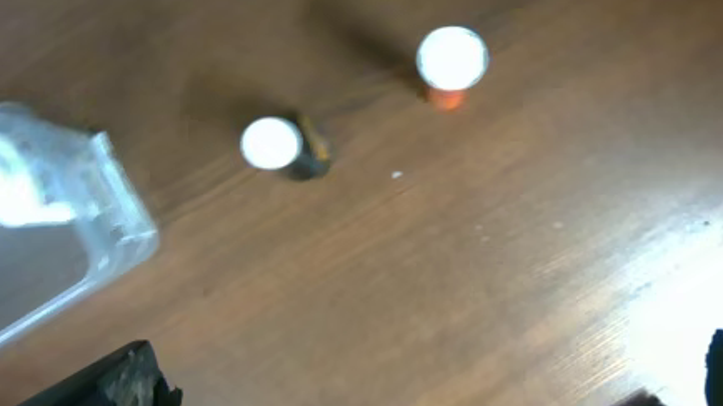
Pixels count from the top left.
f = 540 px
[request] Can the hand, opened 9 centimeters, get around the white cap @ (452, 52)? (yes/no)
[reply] Yes.
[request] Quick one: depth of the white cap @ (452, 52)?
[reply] 11.6 inches.
